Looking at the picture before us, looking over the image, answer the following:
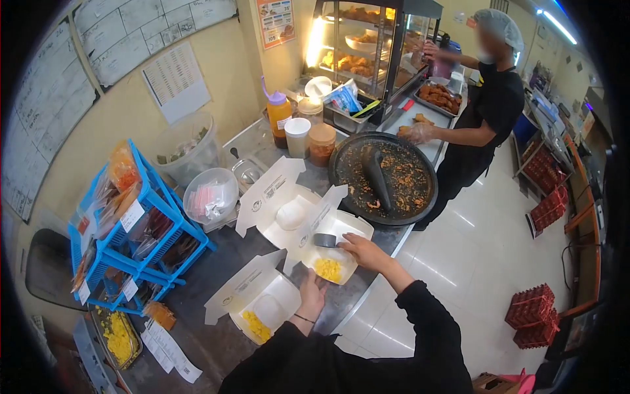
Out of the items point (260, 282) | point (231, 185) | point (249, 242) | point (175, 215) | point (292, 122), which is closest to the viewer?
point (175, 215)

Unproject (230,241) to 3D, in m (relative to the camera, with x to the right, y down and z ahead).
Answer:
(-0.249, 0.141, 0.582)

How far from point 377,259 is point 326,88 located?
745mm

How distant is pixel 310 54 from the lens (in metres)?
0.844

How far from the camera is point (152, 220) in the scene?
1.334ft

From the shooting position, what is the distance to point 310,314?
379 mm

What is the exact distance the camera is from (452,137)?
2.052 ft

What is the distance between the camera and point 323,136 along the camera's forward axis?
0.648m

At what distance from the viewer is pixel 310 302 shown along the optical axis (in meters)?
0.394

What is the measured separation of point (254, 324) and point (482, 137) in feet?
3.284

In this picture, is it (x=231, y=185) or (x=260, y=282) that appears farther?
(x=231, y=185)

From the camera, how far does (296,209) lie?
24.42 inches

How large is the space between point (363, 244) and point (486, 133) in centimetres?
67.2

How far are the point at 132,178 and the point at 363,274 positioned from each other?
2.186 feet

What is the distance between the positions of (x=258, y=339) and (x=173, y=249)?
0.369 metres

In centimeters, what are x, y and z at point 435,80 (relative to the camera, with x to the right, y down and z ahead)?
(88.9, -81.8, 106.3)

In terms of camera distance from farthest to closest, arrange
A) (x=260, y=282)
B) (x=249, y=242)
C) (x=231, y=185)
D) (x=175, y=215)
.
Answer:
(x=249, y=242) → (x=231, y=185) → (x=260, y=282) → (x=175, y=215)

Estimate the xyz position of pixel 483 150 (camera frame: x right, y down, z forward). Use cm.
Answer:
(80.2, -20.8, 66.4)

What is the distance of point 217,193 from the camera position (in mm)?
531

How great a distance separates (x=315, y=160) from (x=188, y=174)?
456 mm

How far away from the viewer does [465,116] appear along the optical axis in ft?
2.134

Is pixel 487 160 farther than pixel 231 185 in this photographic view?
Yes
